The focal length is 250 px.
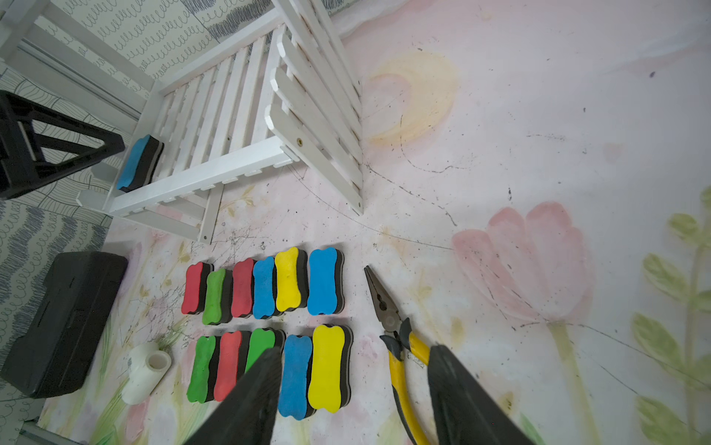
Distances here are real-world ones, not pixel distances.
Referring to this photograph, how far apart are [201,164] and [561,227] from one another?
0.341 m

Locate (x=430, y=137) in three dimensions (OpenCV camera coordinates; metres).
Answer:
(0.098, -0.093, 0.310)

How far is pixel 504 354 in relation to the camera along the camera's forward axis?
209 millimetres

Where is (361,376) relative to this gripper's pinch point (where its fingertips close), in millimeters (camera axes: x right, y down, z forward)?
(10, 100, 157)

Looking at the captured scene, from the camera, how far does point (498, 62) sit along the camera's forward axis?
30.3cm

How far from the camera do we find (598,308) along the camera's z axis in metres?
0.193

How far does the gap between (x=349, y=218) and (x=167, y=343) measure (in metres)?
0.354

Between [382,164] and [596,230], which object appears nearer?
[596,230]

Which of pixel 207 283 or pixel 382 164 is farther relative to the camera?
pixel 207 283

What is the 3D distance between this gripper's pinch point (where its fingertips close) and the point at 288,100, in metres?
0.172

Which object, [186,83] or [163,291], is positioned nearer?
[186,83]

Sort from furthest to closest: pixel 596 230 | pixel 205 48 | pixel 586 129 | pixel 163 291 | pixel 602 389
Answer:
pixel 205 48 → pixel 163 291 → pixel 586 129 → pixel 596 230 → pixel 602 389

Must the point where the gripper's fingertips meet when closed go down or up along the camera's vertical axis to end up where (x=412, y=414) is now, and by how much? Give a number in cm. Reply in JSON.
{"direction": "down", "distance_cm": 10.8}

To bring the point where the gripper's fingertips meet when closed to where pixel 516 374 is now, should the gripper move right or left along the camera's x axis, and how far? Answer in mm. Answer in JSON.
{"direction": "right", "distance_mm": 133}

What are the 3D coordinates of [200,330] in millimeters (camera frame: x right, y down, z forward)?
(-229, 158, 375)

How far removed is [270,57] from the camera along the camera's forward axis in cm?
27.9

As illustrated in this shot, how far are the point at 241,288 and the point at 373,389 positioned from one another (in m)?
0.208

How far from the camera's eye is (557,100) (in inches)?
10.19

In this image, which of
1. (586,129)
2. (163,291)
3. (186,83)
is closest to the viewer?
(586,129)

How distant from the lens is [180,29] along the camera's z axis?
1.844 ft

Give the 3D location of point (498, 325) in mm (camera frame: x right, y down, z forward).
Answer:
(128, 87, 218)

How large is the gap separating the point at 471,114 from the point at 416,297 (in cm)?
20.9

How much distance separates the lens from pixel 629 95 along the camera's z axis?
232 millimetres

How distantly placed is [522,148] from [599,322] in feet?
0.517

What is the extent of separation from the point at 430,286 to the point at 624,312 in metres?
0.141

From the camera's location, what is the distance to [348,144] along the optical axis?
0.292 metres

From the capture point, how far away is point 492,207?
0.825 ft
